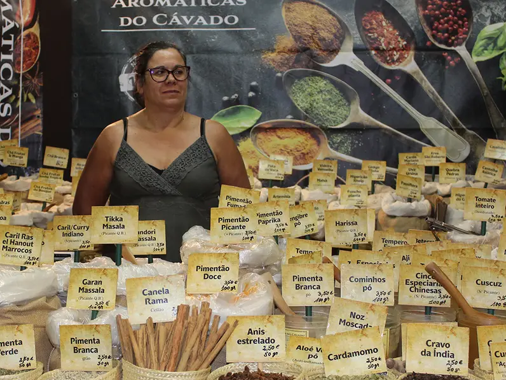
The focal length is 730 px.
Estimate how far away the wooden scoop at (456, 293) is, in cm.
173.9
